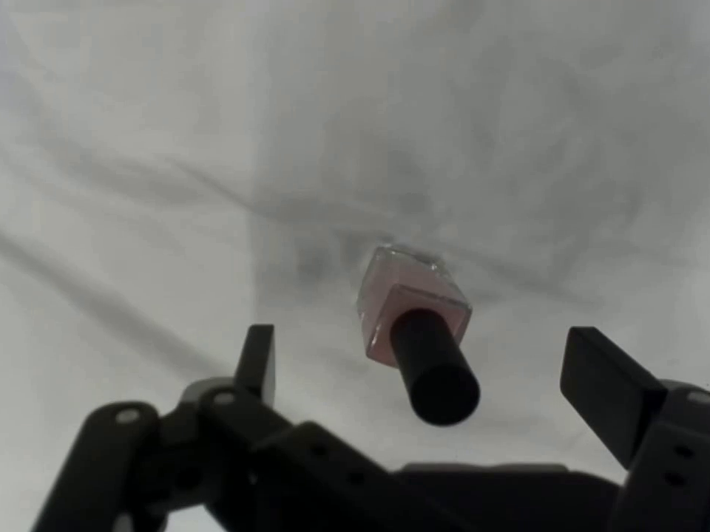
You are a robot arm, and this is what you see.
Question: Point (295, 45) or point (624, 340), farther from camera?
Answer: Point (624, 340) is further.

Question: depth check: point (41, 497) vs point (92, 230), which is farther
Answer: Point (41, 497) sits farther back.

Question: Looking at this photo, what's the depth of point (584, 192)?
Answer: I'd estimate 20.3 cm.

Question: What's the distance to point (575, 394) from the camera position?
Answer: Roughly 15.8 cm from the viewpoint.

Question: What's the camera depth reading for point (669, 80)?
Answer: It's about 19.1 cm away.

